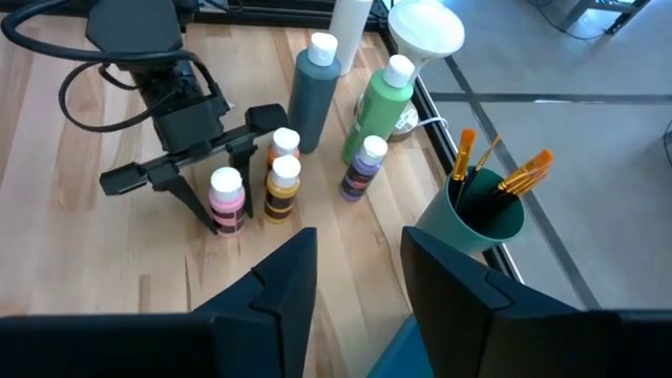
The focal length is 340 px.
To centre the teal cup seen at x=439, y=222 in the photo, should the teal cup seen at x=439, y=222 be slid left or right, as seen from the camera?
left
Suppose the image is rotated 180 degrees. Which of the purple bottle seen at x=368, y=162 or the grey bottle seen at x=318, y=66 would end up nearer the bottom edge?
the grey bottle
Which direction, right or left, would the cap seen at x=322, y=41 need to go to end up on the other side of the teal cup seen at x=439, y=222 as seen by the camera?
right
Would a sideways shift to the camera's left take the gripper toward or away from the taller green bottle seen at x=389, y=93?
away from
If the photo is cropped starting at the lower edge, would the cap seen at x=322, y=41 be removed before the teal cup seen at x=439, y=222?
no
